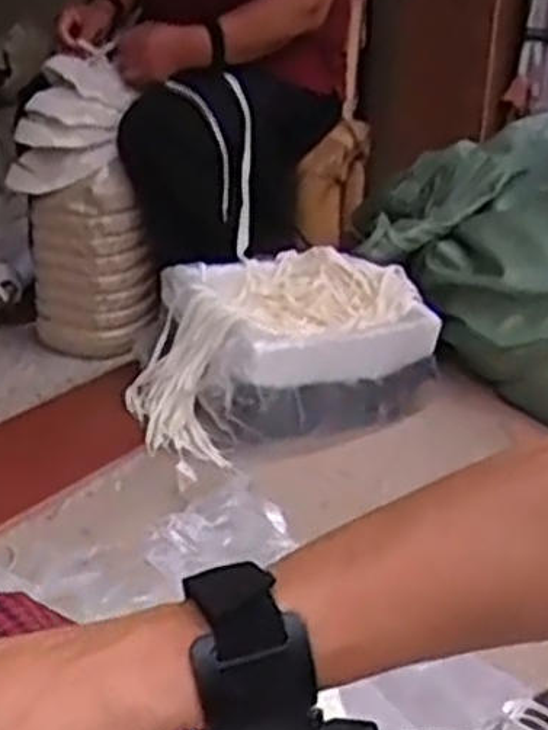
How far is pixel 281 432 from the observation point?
4.461 ft

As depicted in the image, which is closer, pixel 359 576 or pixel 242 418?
pixel 359 576

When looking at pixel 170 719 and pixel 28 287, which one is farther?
pixel 28 287

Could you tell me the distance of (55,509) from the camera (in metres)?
1.237

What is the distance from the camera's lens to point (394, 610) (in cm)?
30.4

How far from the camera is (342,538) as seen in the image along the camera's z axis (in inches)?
12.28

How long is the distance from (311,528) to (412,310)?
0.349m

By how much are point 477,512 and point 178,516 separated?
86.3 cm

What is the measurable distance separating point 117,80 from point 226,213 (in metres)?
0.250

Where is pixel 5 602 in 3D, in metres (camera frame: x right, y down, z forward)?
(-0.133, 0.117, 0.483)

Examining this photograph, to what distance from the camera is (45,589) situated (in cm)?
105.8

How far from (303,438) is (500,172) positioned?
606 mm

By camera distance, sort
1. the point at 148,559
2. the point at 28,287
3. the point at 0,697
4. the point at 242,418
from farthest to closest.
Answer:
1. the point at 28,287
2. the point at 242,418
3. the point at 148,559
4. the point at 0,697

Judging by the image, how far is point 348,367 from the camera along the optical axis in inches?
55.83

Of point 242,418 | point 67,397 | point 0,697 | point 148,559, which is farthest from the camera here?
point 67,397

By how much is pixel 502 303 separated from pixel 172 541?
0.687m

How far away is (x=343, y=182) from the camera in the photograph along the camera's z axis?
5.694ft

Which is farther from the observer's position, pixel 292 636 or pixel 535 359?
pixel 535 359

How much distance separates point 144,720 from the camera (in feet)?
0.934

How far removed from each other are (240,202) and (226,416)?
0.362 metres

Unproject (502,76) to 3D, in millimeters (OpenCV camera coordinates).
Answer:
(421, -531, 1942)

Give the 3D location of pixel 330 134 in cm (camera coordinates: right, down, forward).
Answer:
(9.1, -37.3, 169.0)

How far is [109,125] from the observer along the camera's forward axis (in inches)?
58.40
